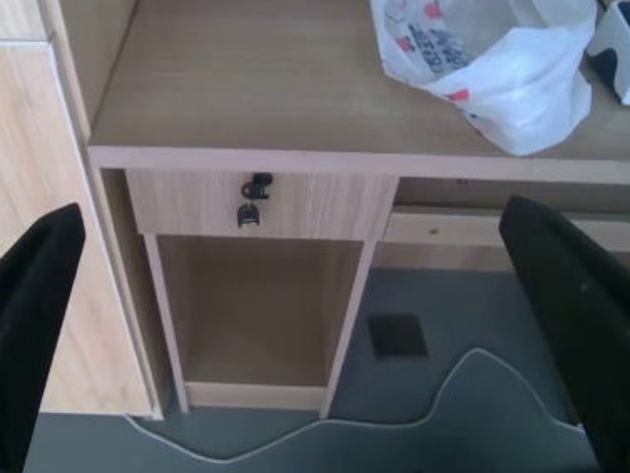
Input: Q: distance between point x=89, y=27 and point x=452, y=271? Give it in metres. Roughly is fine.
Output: It's about 0.98 m.
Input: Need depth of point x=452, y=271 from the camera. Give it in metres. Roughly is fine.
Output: Depth: 1.30 m.
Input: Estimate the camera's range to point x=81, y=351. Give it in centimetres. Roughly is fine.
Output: Around 78 cm.
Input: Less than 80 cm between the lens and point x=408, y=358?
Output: no
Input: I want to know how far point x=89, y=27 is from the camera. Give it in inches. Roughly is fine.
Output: 20 in or so.
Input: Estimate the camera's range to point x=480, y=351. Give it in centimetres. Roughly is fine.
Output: Point x=480, y=351 sits about 119 cm away.
